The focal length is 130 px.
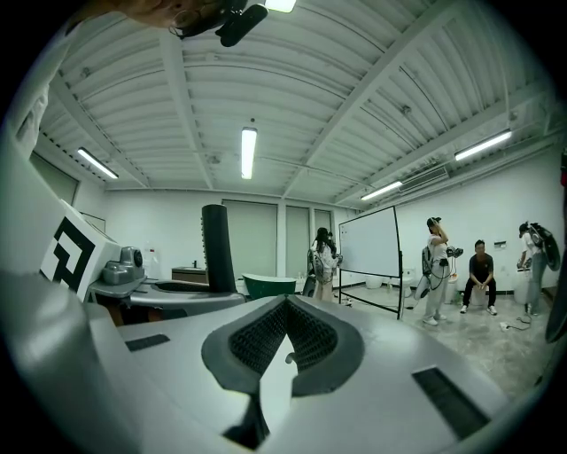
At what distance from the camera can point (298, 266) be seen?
477.8 cm

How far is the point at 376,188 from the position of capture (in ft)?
11.780

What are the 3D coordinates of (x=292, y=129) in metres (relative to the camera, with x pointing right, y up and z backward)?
(0.160, 1.786, -2.179)

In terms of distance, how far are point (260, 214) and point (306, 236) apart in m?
1.872

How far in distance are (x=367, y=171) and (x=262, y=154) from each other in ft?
9.277

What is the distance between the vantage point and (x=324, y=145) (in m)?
2.269

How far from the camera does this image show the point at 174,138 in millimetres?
2070

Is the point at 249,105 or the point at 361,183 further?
the point at 361,183

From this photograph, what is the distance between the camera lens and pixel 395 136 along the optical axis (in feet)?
6.318

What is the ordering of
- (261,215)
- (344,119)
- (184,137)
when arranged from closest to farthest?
(344,119), (184,137), (261,215)

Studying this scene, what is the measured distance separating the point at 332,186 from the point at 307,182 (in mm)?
895

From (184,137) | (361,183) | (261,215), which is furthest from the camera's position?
(261,215)

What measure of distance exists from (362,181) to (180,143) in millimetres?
4924

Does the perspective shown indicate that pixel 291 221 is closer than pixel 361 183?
No

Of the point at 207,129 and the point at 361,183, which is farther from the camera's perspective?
the point at 361,183

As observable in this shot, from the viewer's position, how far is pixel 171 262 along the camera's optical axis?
3550 mm

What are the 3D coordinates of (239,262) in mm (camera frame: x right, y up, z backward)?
(-1475, -1203, -4225)

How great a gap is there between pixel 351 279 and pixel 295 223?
3.315 meters

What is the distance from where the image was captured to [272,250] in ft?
15.008

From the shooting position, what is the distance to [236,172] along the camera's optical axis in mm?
3480

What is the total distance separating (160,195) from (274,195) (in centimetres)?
409.9

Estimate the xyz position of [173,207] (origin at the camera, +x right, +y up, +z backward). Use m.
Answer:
(-3.794, 0.639, -3.785)

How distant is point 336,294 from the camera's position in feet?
13.342
